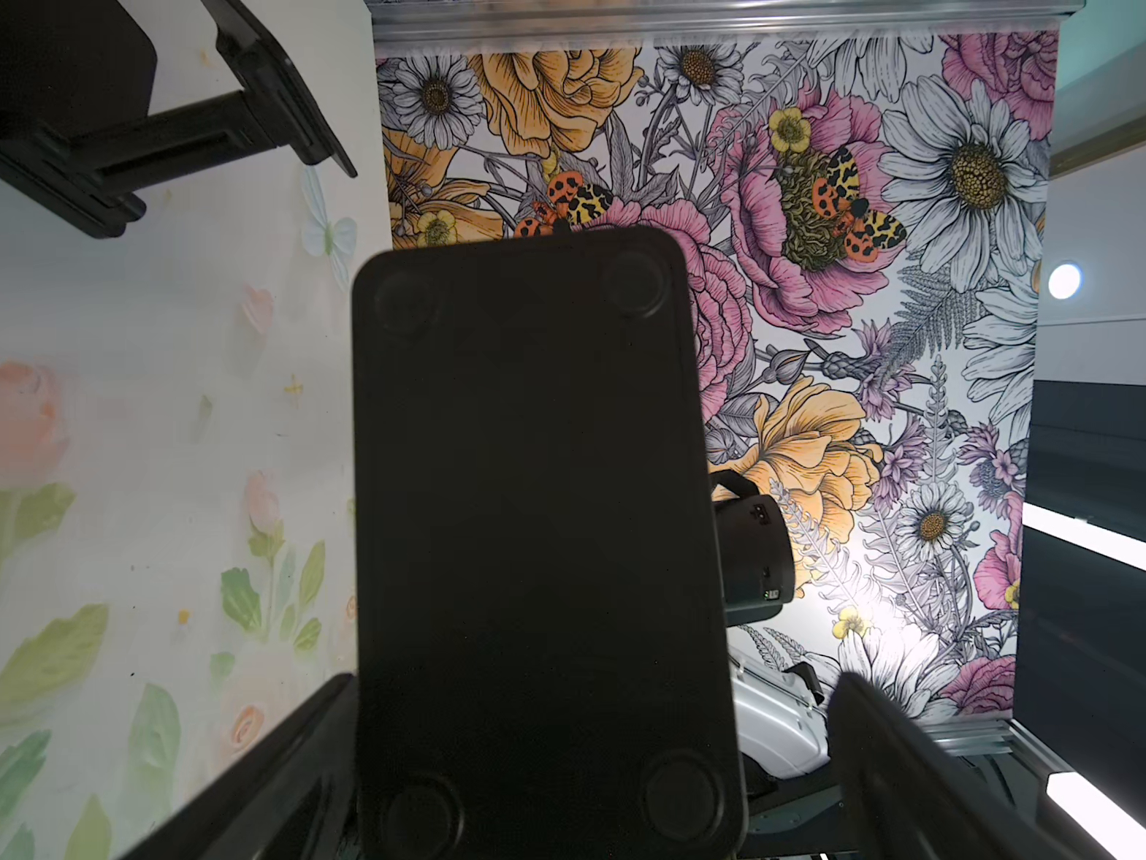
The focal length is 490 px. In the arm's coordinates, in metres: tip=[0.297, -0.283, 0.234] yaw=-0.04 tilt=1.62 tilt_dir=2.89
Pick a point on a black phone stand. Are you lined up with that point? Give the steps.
Black phone stand: at (44, 77)
Spot straight below the gripper: left of the picture
Error right in the picture ≈ -0.226 m, after correcting for the viewing angle (in raw pixels, the point is right of the landing spot)
Error up in the picture ≈ -0.074 m
Picture right, in the arm's axes = (cos(yaw), sin(yaw)) = (cos(-0.04), sin(-0.04)) = (0.999, -0.040)
Picture up, in the arm's axes = (-sin(yaw), cos(yaw)) = (0.040, 0.999)
Move = error right × picture right + error up × picture up = -0.226 × (0.999, -0.040) + (-0.074) × (0.040, 0.999) = (-0.229, -0.065) m
Target = tip + move = (0.297, -0.283) + (-0.229, -0.065) = (0.068, -0.348) m
Length of the move = √((-0.229)² + (-0.065)²) = 0.238 m
Lined up (within 0.02 m)? 0.238 ≥ 0.02, so no
